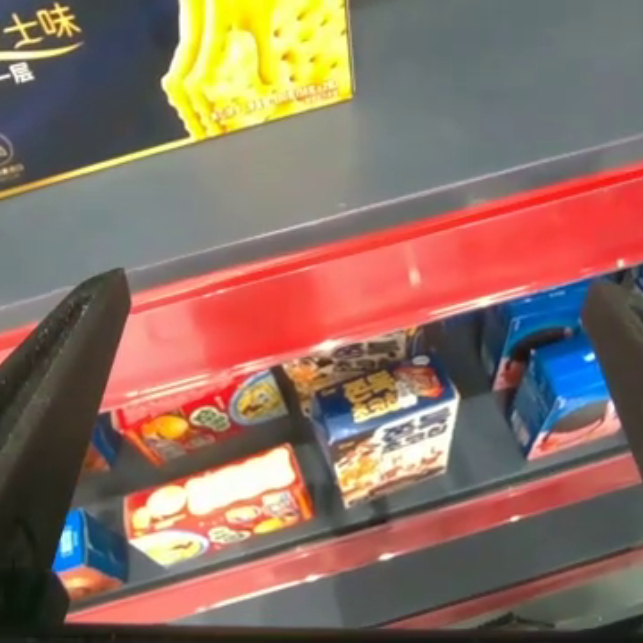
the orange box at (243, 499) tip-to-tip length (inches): 6.1
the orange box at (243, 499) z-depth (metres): 0.487
